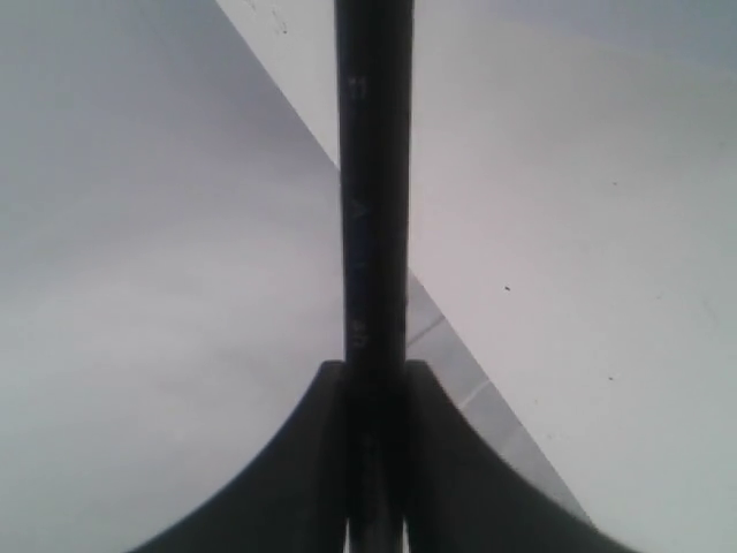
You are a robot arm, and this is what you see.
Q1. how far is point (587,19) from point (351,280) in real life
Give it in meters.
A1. 0.089 meters.

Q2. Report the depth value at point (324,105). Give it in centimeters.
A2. 26.3 centimeters.

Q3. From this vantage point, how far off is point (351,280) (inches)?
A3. 3.7 inches.

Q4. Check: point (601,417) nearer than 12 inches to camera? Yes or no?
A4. Yes.

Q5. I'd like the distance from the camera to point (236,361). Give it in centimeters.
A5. 31.3 centimeters.

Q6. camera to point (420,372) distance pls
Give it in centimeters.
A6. 10.9 centimeters.

